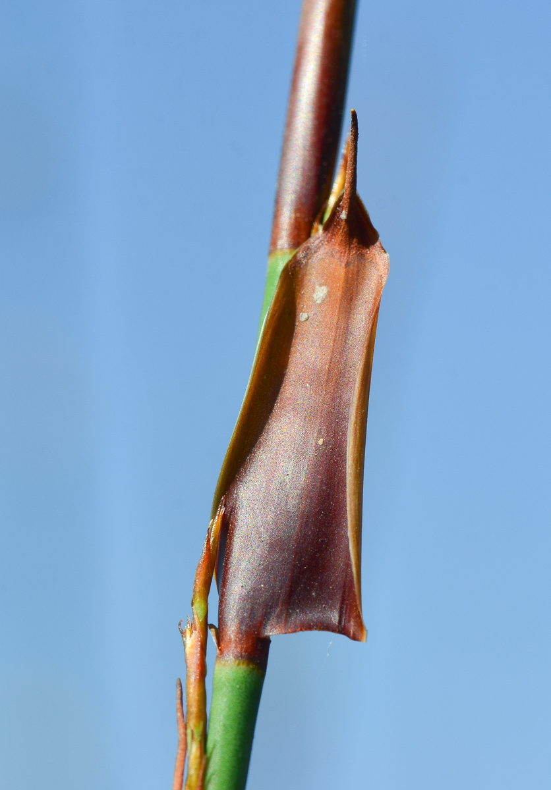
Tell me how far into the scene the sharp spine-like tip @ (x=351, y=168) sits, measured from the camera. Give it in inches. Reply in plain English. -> It's roughly 2.3 inches from the lens.
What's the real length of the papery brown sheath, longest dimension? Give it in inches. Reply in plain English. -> I'd guess 1.1 inches.
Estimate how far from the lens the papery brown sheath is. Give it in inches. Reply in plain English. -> Maybe 2.3 inches.
